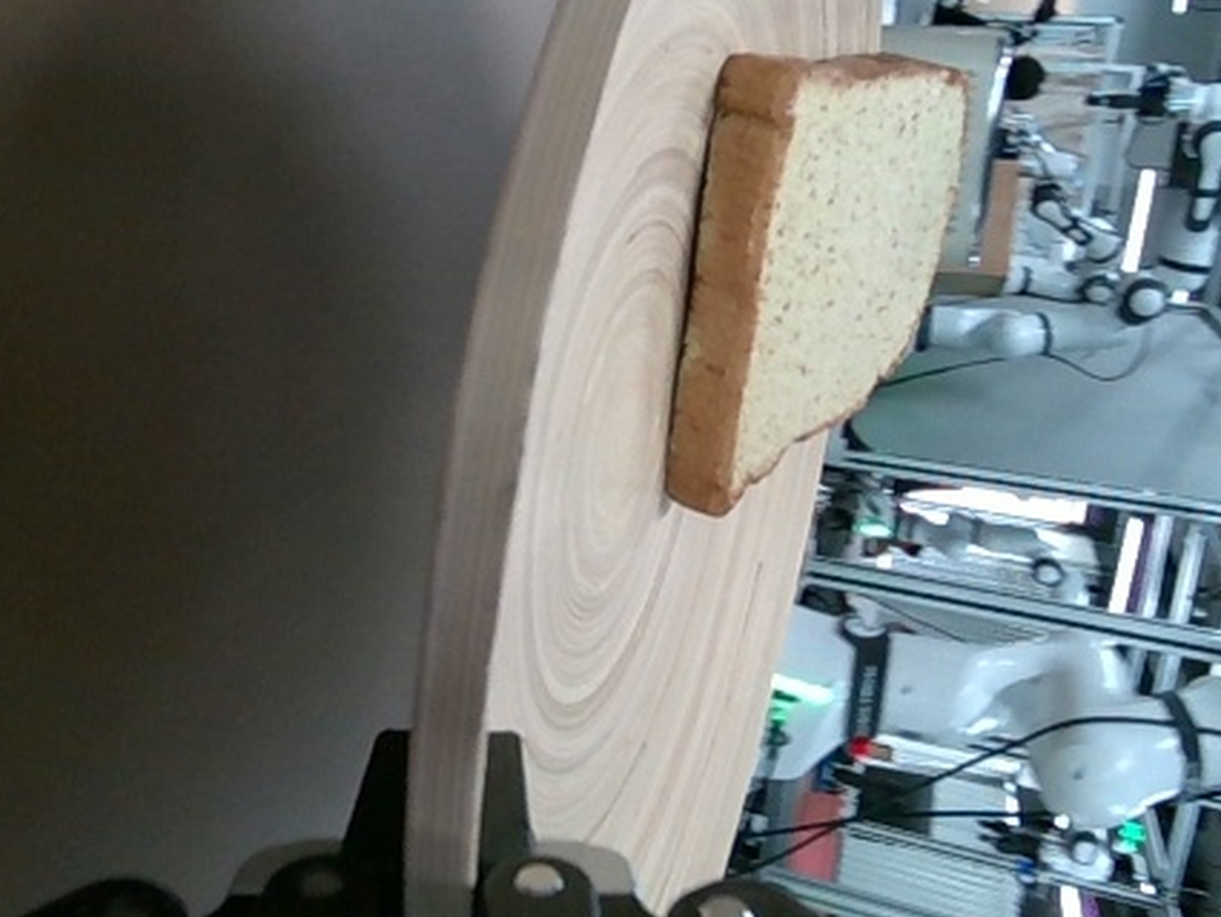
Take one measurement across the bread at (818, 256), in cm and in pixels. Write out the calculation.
Physical size ≈ 9.9 cm
Opposite edges: (791, 445), (848, 59)
Size in the image = √((848 − 791)² + (445 − 59)²) = 390 px
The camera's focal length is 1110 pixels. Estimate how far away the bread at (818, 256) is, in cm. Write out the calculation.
Depth = focal length × physical size ÷ size in the image = 1110 × 9.9 ÷ 390 = 28.2 cm
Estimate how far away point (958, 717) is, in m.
1.125
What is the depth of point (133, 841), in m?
0.221
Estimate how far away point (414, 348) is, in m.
0.318
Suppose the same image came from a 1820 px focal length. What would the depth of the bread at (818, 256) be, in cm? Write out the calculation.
Depth = focal length × physical size ÷ size in the image = 1820 × 9.9 ÷ 390 = 46.2 cm
